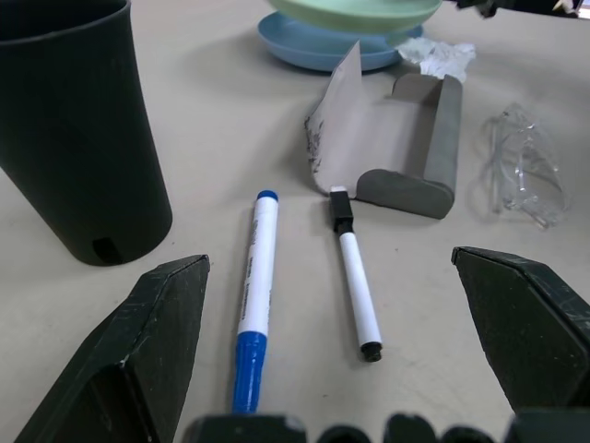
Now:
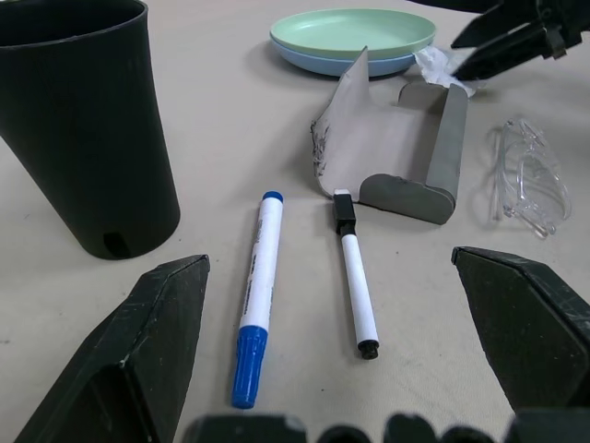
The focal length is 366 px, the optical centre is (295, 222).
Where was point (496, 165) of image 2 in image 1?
[493, 157]
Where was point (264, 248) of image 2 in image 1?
[260, 250]
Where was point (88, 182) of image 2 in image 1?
[75, 187]
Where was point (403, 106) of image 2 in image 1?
[397, 99]
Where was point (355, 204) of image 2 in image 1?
[352, 201]
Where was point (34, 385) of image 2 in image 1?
[24, 401]
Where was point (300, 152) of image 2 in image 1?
[293, 149]
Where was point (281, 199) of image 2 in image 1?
[276, 198]
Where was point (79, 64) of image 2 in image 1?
[59, 62]
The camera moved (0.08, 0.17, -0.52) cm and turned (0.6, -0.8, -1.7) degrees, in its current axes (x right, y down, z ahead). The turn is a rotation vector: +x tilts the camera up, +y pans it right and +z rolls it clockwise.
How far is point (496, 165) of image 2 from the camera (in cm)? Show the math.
Same point in image 1: (493, 157)
Lens distortion: small
Without the rotation = (493, 157) rotated by (-0.6, 0.8, 1.7) degrees = (501, 166)
Parallax in x = 501 - 496 = 5 px, too small to triangulate
Estimated depth ≈ 24.4 cm
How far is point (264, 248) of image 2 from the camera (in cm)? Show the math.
Same point in image 1: (260, 250)
Lens distortion: small
Without the rotation = (260, 250) rotated by (-0.6, 0.8, 1.7) degrees = (264, 253)
Parallax in y = 253 - 248 = 5 px, too small to triangulate
Estimated depth ≈ 17.1 cm
